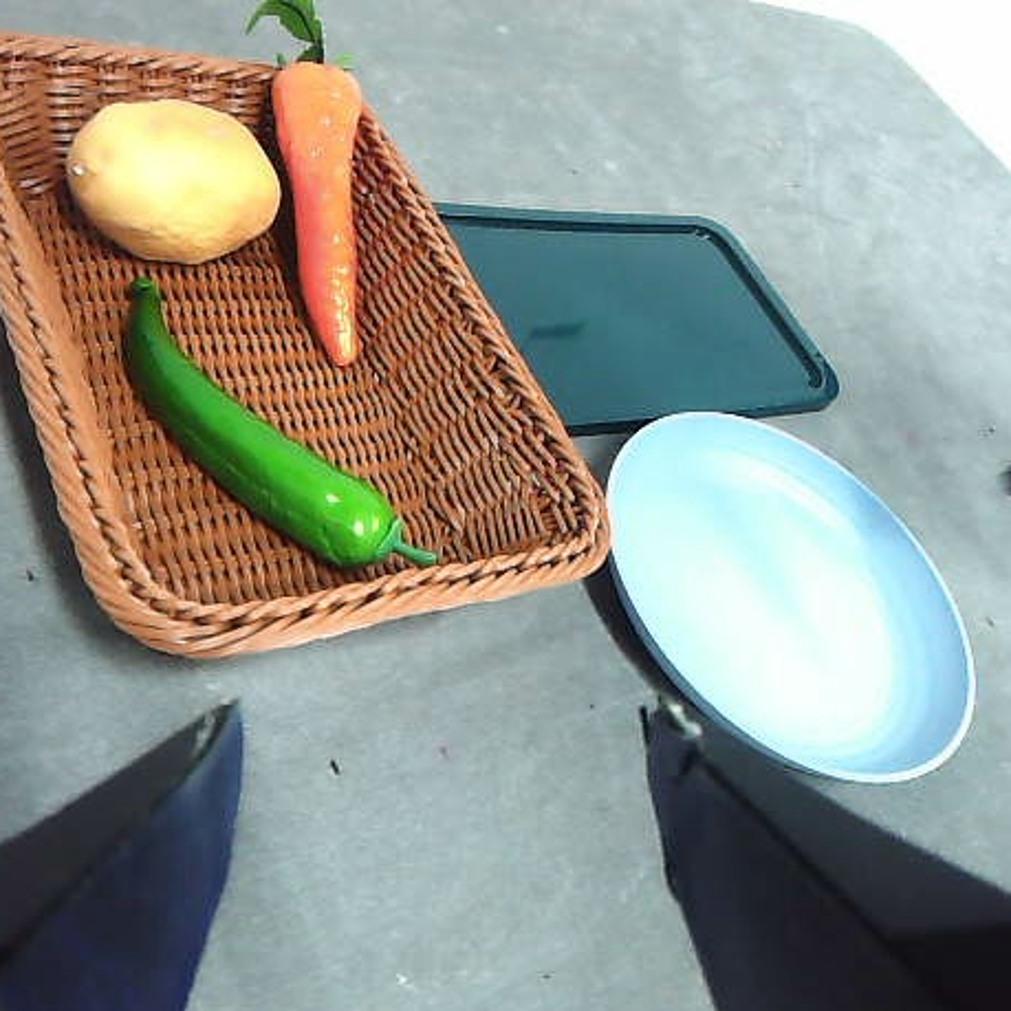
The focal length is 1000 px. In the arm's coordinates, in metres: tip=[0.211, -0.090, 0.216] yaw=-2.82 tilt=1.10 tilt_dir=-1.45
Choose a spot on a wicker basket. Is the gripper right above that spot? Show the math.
Wicker basket: at (56, 441)
Spot straight below the gripper: below the image
Offset right in the image ≈ -0.076 m
Offset up in the image ≈ 0.167 m
Image right, in the arm's axes = (cos(yaw), sin(yaw)) = (cos(-2.82), sin(-2.82)) = (-0.949, -0.316)
Image up, in the arm's axes = (-sin(yaw), cos(yaw)) = (0.316, -0.949)
Move = offset right * image right + offset up * image up = -0.076 * (-0.949, -0.316) + 0.167 * (0.316, -0.949) = (0.125, -0.134) m
New position = tip + move = (0.211, -0.090) + (0.125, -0.134) = (0.336, -0.224) m
Length of the move = sqrt(0.125^2 + (-0.134)^2) = 0.183 m
Lined up (within 0.02 m)? 0.183 >= 0.02, so no
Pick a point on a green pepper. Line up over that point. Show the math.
Green pepper: at (258, 450)
Spot straight below the gripper: below the image
Offset right in the image ≈ -0.014 m
Offset up in the image ≈ 0.196 m
Image right, in the arm's axes = (cos(yaw), sin(yaw)) = (cos(-2.82), sin(-2.82)) = (-0.949, -0.316)
Image up, in the arm's axes = (-sin(yaw), cos(yaw)) = (0.316, -0.949)
Move = offset right * image right + offset up * image up = -0.014 * (-0.949, -0.316) + 0.196 * (0.316, -0.949) = (0.075, -0.182) m
New position = tip + move = (0.211, -0.090) + (0.075, -0.182) = (0.286, -0.272) m
Length of the move = sqrt(0.075^2 + (-0.182)^2) = 0.197 m
Lined up to begin with (within 0.02 m)? 0.197 >= 0.02, so no
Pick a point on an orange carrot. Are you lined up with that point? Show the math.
Orange carrot: at (318, 190)
Spot straight below the gripper: below the image
Offset right in the image ≈ -0.010 m
Offset up in the image ≈ 0.336 m
Image right, in the arm's axes = (cos(yaw), sin(yaw)) = (cos(-2.82), sin(-2.82)) = (-0.949, -0.316)
Image up, in the arm's axes = (-sin(yaw), cos(yaw)) = (0.316, -0.949)
Move = offset right * image right + offset up * image up = -0.010 * (-0.949, -0.316) + 0.336 * (0.316, -0.949) = (0.116, -0.316) m
New position = tip + move = (0.211, -0.090) + (0.116, -0.316) = (0.327, -0.406) m
Length of the move = sqrt(0.116^2 + (-0.316)^2) = 0.337 m
Lined up (within 0.02 m)? 0.337 >= 0.02, so no
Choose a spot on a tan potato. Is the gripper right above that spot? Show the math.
Tan potato: at (175, 179)
Spot straight below the gripper: below the image
Offset right in the image ≈ -0.066 m
Offset up in the image ≈ 0.302 m
Image right, in the arm's axes = (cos(yaw), sin(yaw)) = (cos(-2.82), sin(-2.82)) = (-0.949, -0.316)
Image up, in the arm's axes = (-sin(yaw), cos(yaw)) = (0.316, -0.949)
Move = offset right * image right + offset up * image up = -0.066 * (-0.949, -0.316) + 0.302 * (0.316, -0.949) = (0.158, -0.266) m
New position = tip + move = (0.211, -0.090) + (0.158, -0.266) = (0.369, -0.356) m
Length of the move = sqrt(0.158^2 + (-0.266)^2) = 0.309 m
Lined up (within 0.02 m)? 0.309 >= 0.02, so no
